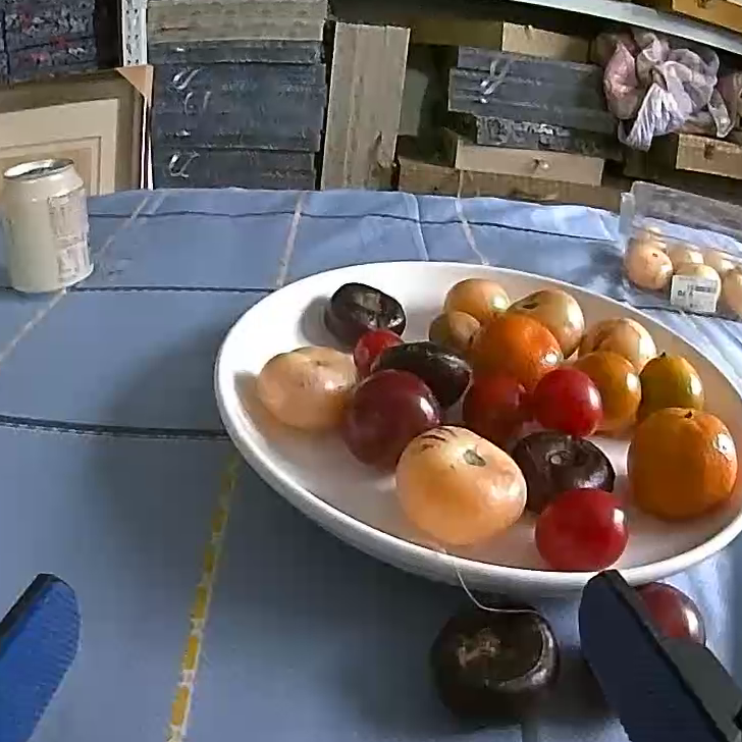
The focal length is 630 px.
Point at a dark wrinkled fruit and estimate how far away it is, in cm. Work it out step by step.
Pixel: (358, 308)
Opposite edges: (324, 322), (398, 301)
Apparent size = √((398 - 324)² + (322 - 301)²) = 77 px
True size ≈ 4.4 cm
Distance = focal length · true size / apparent size = 630 · 4.4 / 77 = 36.0 cm
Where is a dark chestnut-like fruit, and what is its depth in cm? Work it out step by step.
Pixel: (448, 376)
Opposite edges: (392, 347), (465, 390)
Apparent size = √((465 - 392)² + (390 - 347)²) = 85 px
True size ≈ 3.7 cm
Distance = focal length · true size / apparent size = 630 · 3.7 / 85 = 27.4 cm
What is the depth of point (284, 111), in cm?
129.8
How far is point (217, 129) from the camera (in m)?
1.315
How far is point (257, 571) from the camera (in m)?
0.226
